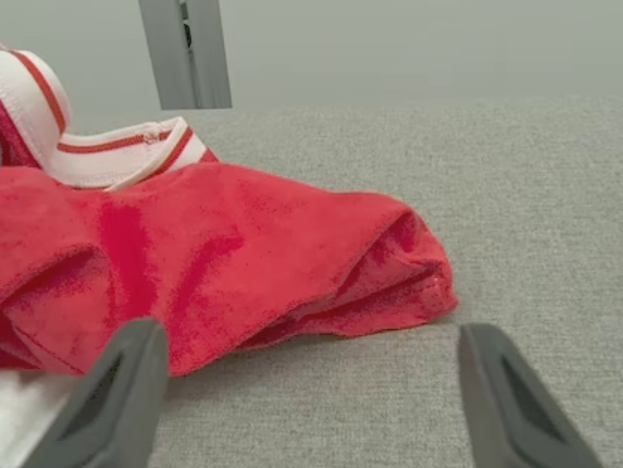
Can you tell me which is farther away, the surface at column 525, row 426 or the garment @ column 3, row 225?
garment @ column 3, row 225
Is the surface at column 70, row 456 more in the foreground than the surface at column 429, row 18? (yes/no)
Yes.
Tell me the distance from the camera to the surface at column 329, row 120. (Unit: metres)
0.417
